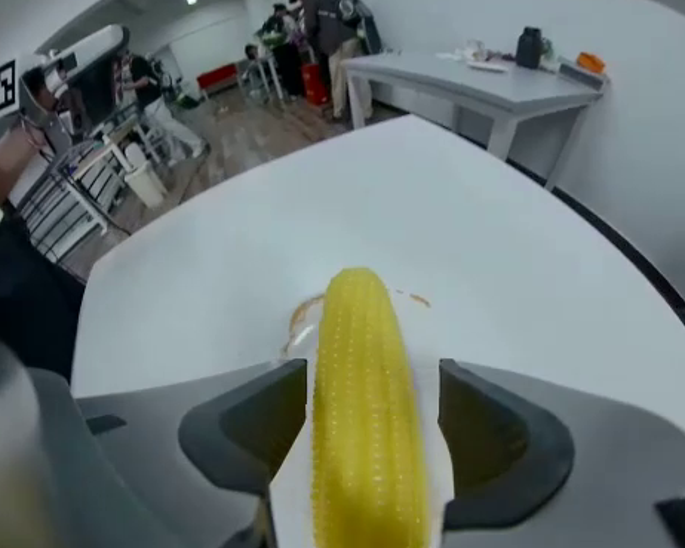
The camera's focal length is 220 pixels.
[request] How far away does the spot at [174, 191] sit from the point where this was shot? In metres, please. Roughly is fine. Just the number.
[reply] 2.1
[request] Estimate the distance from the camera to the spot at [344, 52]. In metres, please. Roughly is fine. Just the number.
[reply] 1.5
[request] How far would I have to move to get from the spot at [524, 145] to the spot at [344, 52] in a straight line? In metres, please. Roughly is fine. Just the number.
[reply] 1.7
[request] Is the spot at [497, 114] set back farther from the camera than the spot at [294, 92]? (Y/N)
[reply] N
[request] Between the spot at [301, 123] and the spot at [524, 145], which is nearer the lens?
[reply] spot at [524, 145]
